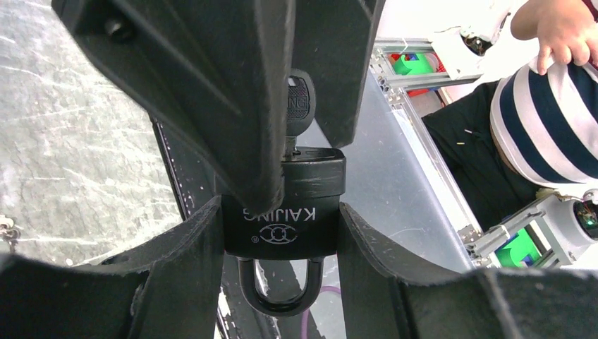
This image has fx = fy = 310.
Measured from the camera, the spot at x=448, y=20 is 88 cm away.
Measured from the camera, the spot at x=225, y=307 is 40 cm away.
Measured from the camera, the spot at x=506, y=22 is 84 cm away.
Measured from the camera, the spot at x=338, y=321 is 46 cm away.
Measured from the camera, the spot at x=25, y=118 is 39 cm away.
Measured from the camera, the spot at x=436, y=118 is 99 cm away.
